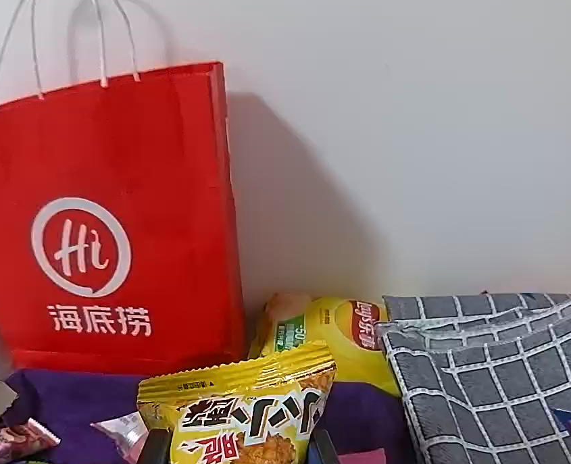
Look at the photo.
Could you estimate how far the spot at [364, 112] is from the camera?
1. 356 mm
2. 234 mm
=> 1.
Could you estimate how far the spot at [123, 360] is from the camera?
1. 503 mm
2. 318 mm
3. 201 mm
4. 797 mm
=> 2.
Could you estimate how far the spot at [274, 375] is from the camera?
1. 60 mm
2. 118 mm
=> 2.
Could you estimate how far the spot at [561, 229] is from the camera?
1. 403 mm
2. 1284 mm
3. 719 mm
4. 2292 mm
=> 1.
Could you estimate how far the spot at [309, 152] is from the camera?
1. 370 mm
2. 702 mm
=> 1.
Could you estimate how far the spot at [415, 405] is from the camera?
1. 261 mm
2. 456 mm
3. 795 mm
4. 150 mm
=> 1.
